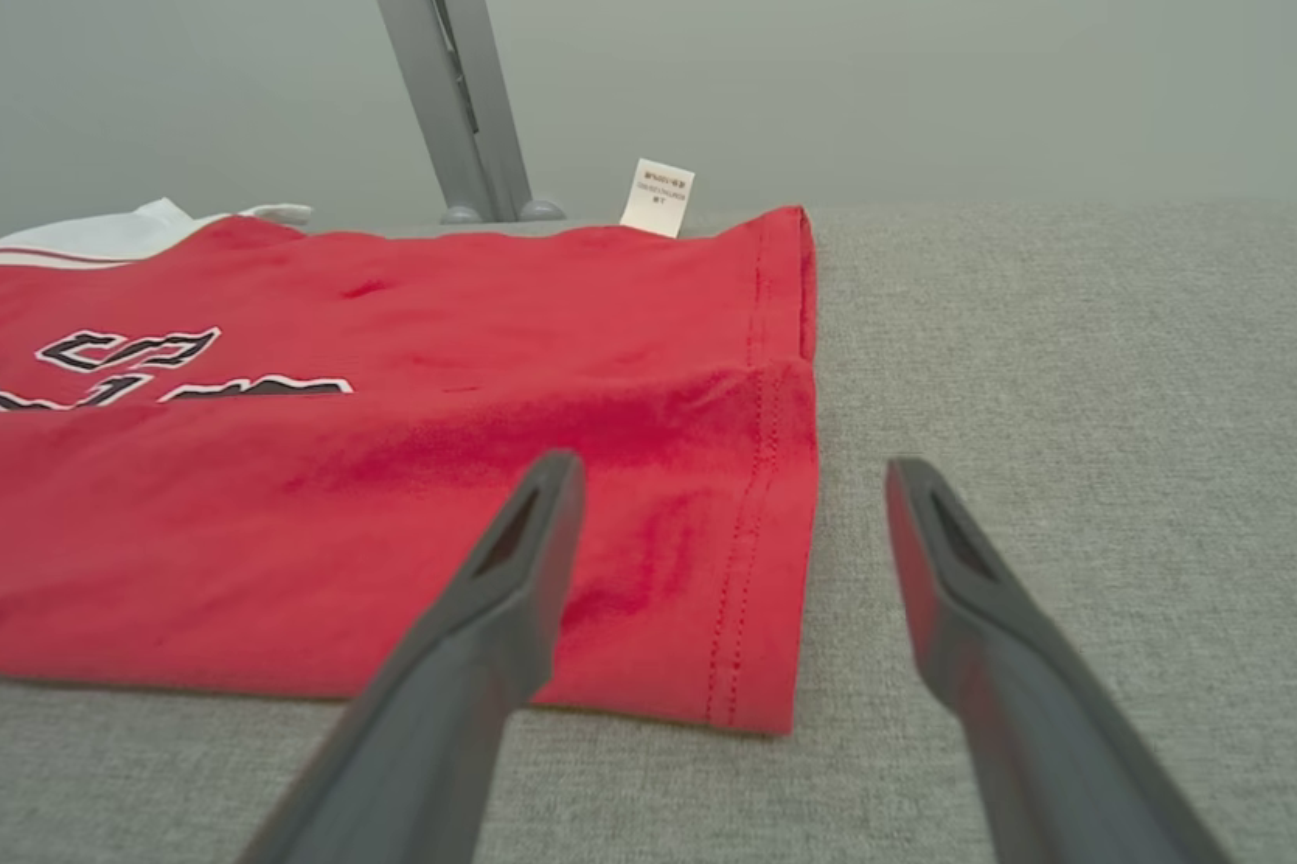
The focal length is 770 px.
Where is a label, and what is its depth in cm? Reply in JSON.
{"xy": [657, 198], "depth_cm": 33.6}
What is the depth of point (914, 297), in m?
0.287
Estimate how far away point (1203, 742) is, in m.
0.160
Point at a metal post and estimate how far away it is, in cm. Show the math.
Position in the image: (445, 30)
Edges: (394, 53), (489, 24)
Size in pixels = sqrt((489 - 394)^2 + (53 - 24)^2) = 99 px
True size ≈ 7.9 cm
Depth = focal length * true size / size in pixels = 770 * 7.9 / 99 = 61.4 cm
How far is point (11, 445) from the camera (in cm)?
22.0
